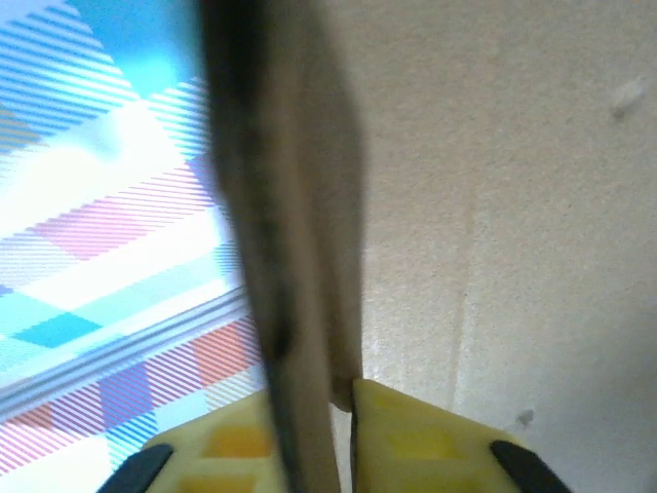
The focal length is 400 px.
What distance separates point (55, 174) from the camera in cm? 36.7
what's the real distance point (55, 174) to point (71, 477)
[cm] 54.2
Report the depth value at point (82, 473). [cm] 64.3
